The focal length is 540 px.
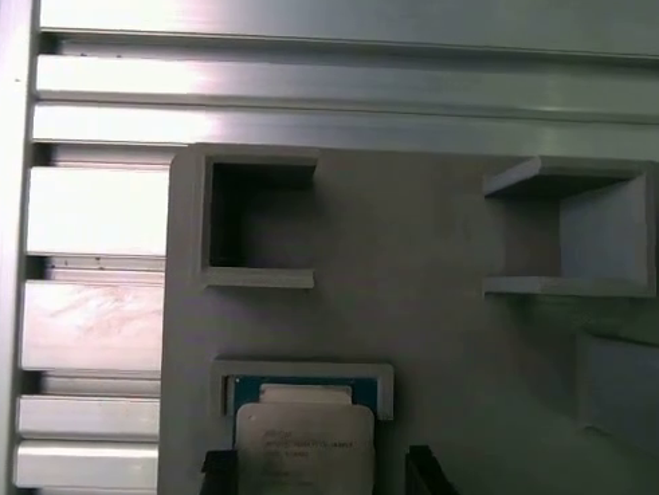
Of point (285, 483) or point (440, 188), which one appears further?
point (440, 188)

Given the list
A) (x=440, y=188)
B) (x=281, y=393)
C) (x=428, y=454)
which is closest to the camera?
(x=428, y=454)

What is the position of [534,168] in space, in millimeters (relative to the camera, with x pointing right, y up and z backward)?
(58, 22, -155)

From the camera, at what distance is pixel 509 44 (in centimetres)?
19.9

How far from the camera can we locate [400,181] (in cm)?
18.6

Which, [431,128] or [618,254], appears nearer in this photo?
[618,254]

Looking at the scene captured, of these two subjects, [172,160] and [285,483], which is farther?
[172,160]

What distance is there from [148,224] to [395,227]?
0.086 m

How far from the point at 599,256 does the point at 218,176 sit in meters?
0.118

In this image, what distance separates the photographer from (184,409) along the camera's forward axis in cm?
17.4

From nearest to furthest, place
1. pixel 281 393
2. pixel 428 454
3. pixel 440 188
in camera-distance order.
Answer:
pixel 428 454 < pixel 281 393 < pixel 440 188

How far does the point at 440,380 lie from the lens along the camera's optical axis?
7.25 inches

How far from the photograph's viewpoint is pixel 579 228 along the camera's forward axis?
0.590 feet

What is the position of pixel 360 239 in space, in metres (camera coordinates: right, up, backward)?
(0.010, 0.003, -0.183)

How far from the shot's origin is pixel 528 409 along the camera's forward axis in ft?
0.613

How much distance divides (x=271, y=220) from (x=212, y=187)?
0.041 m

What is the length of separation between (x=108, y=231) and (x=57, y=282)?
0.083 ft

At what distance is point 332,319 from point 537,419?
79mm

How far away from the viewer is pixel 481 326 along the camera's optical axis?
186mm

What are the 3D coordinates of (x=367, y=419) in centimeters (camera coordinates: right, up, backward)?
(1.1, -5.4, -16.7)

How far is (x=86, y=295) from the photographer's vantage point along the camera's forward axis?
180 millimetres

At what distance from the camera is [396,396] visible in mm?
182

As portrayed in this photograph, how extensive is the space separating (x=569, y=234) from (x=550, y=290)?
43 millimetres
